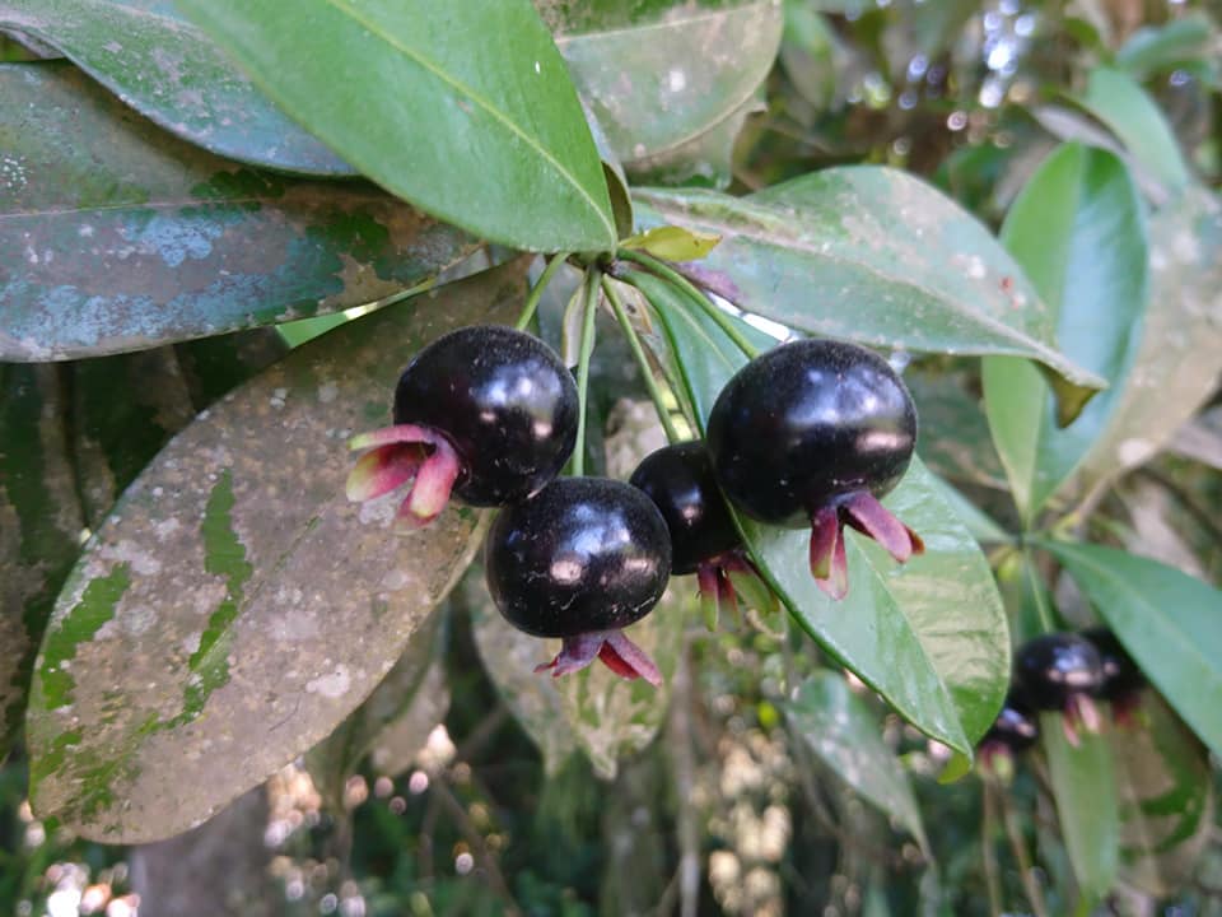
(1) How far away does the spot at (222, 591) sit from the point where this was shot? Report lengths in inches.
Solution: Somewhere near 4.6 inches.
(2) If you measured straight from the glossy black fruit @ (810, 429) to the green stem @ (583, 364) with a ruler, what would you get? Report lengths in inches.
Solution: Estimated: 1.0 inches.
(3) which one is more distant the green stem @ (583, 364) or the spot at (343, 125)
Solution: Looks like the green stem @ (583, 364).
